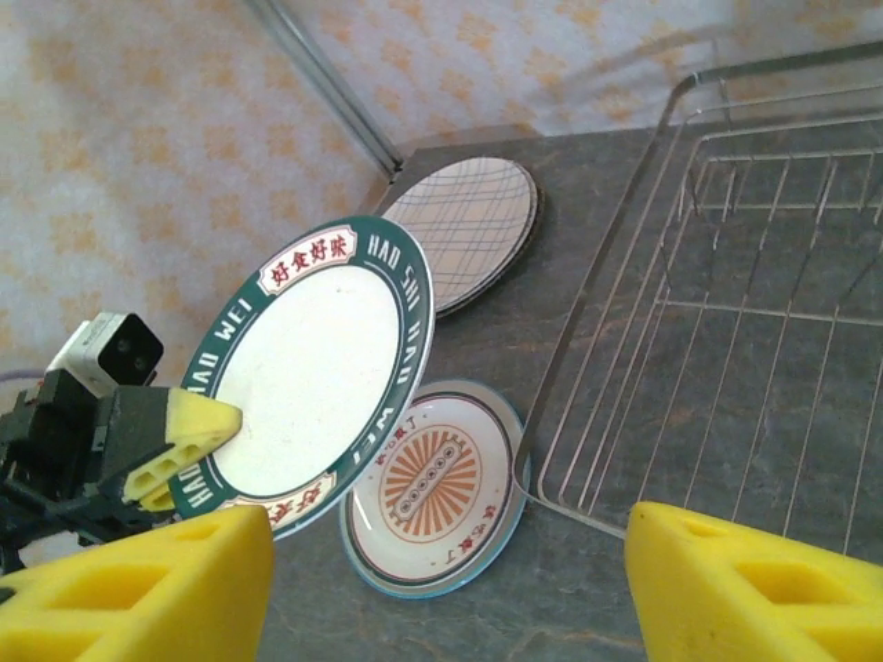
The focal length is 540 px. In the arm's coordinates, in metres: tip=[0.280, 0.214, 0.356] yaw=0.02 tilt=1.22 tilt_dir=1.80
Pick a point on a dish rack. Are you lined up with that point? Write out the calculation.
Dish rack: at (709, 386)
Going straight down, the gripper lands: below the image
Offset right in the image ≈ 0.047 m
Offset up in the image ≈ 0.209 m
Image right, in the arm's axes = (cos(yaw), sin(yaw)) = (cos(0.02), sin(0.02)) = (1.000, 0.020)
Image up, in the arm's axes = (-sin(yaw), cos(yaw)) = (-0.020, 1.000)
Move = offset right · image right + offset up · image up = 0.047 · (1.000, 0.020) + 0.209 · (-0.020, 1.000) = (0.043, 0.210) m
New position = tip + move = (0.280, 0.214) + (0.043, 0.210) = (0.323, 0.424) m
Distance to move = √(0.043² + 0.210²) = 0.214 m
Lined up (within 0.02 m)? 0.214 ≥ 0.02, so no
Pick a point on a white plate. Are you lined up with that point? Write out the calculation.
White plate: at (433, 510)
Going straight down, the gripper lands: below the image
Offset right in the image ≈ -0.203 m
Offset up in the image ≈ 0.156 m
Image right, in the arm's axes = (cos(yaw), sin(yaw)) = (cos(0.02), sin(0.02)) = (1.000, 0.020)
Image up, in the arm's axes = (-sin(yaw), cos(yaw)) = (-0.020, 1.000)
Move = offset right · image right + offset up · image up = -0.203 · (1.000, 0.020) + 0.156 · (-0.020, 1.000) = (-0.206, 0.152) m
New position = tip + move = (0.280, 0.214) + (-0.206, 0.152) = (0.074, 0.366) m
Distance to move = √((-0.206)² + 0.152²) = 0.256 m
Lined up (within 0.02 m)? 0.256 ≥ 0.02, so no
